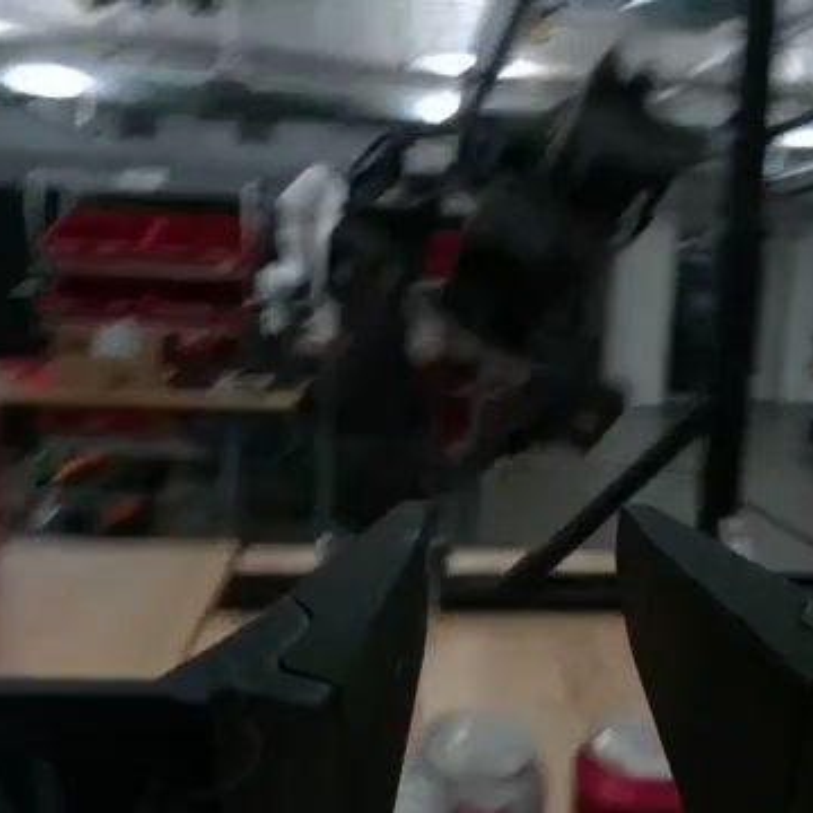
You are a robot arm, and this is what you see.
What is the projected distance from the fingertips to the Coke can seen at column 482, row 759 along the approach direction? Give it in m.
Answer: 0.165 meters
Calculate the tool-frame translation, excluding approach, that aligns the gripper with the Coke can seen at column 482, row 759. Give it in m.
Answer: left 0.002 meters / down 0.210 meters
